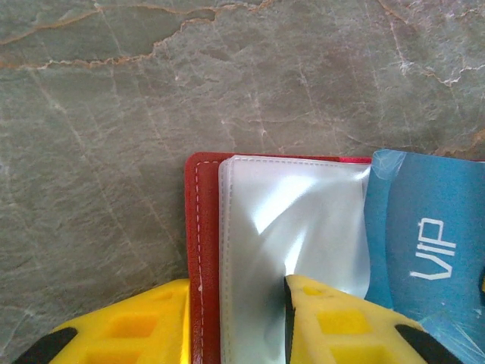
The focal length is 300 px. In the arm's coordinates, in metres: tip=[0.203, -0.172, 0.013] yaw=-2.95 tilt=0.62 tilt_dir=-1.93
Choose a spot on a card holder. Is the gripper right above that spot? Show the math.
Card holder: pixel (203, 251)
Where the gripper would land: (242, 293)
Gap right in the image ≈ -0.014 m
Gap up in the image ≈ 0.014 m
Image right, in the arm's axes = (cos(yaw), sin(yaw)) = (cos(-2.95), sin(-2.95)) = (-0.982, -0.190)
Image up, in the arm's axes = (-sin(yaw), cos(yaw)) = (0.190, -0.982)
Move = gap right × image right + gap up × image up = -0.014 × (-0.982, -0.190) + 0.014 × (0.190, -0.982) = (0.016, -0.011) m
Goal = tip + move = (0.203, -0.172) + (0.016, -0.011) = (0.219, -0.183) m
Distance to move = √(0.016² + (-0.011)²) = 0.019 m
Lined up (within 0.02 m)? 0.019 < 0.02, so yes
